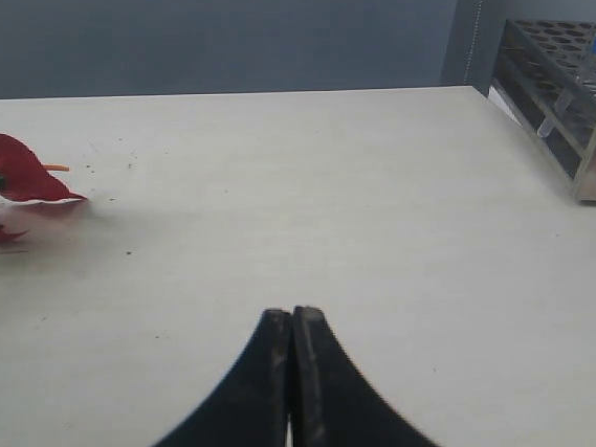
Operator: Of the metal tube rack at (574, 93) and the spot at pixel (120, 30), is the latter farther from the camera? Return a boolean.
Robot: True
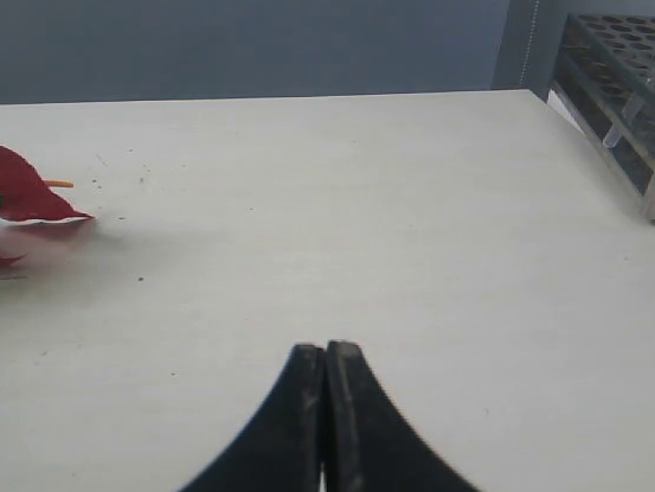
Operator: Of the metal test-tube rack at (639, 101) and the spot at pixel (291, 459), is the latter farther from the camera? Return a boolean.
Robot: False
